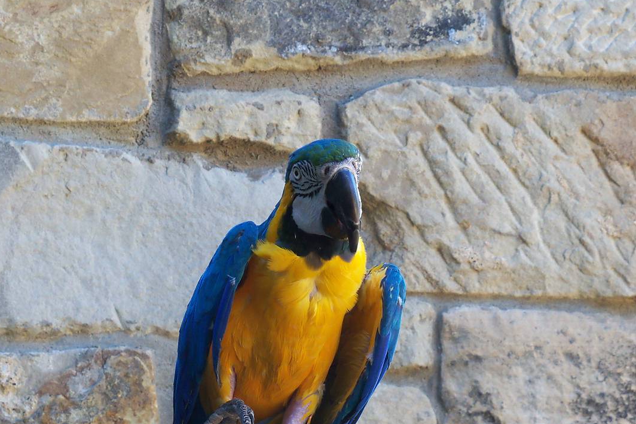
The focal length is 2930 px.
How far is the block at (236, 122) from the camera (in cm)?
296.9
